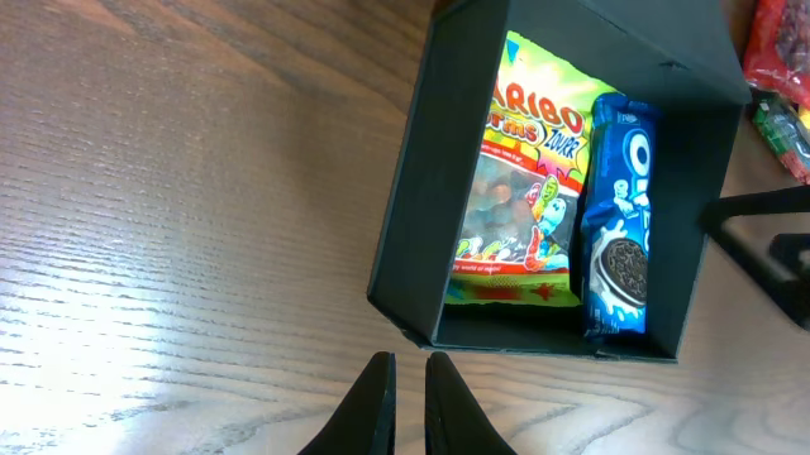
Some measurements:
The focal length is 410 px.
Operator: I want to know how far the Oreo packet located at (614, 228) is from the camera. No need to be exact. Write numbers in words.
Robot: Two hundred eighty-six millimetres
Operator: Work out how long the Oreo packet located at (614, 228) is. No need to be exact. Write numbers in words.
Robot: One hundred sixty-nine millimetres
